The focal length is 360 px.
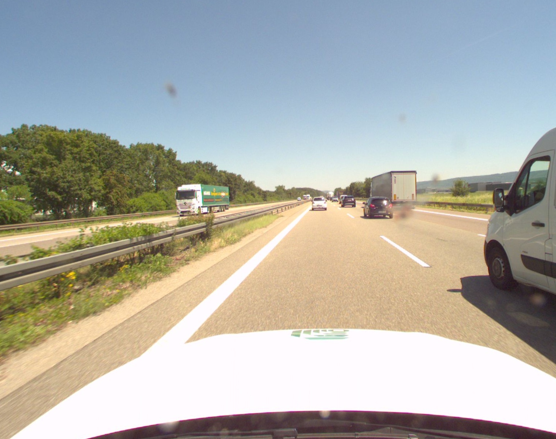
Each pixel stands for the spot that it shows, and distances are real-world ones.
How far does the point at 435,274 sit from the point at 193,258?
5886mm

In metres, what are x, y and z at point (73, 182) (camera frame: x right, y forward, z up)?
(-19.51, 36.72, 3.70)

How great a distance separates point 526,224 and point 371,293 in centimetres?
241

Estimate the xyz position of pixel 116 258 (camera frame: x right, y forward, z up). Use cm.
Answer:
(-340, 819, -80)

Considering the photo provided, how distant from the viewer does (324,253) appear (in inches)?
376

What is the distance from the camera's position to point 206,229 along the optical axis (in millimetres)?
13111

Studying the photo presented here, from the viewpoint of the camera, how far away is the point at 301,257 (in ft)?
29.7

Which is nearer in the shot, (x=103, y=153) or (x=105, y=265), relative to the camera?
(x=105, y=265)

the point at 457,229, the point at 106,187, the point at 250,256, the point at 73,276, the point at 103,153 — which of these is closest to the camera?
the point at 73,276

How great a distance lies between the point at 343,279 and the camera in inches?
256

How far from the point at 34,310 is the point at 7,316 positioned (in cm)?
31

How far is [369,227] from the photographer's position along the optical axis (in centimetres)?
1705

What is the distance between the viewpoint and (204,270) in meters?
8.01

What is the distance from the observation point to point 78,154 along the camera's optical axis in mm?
40298

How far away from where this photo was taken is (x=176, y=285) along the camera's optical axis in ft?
21.7

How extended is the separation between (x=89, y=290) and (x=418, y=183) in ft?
106

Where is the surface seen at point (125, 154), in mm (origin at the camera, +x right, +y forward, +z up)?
(-27138, 67411, 11830)

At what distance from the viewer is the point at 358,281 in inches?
248

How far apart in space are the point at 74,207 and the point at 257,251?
140 ft

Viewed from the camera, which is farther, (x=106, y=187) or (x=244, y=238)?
(x=106, y=187)

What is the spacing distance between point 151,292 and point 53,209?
36.5m

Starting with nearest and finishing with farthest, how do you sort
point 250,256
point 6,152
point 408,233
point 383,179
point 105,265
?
point 105,265 → point 250,256 → point 408,233 → point 383,179 → point 6,152

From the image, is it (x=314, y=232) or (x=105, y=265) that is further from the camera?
(x=314, y=232)
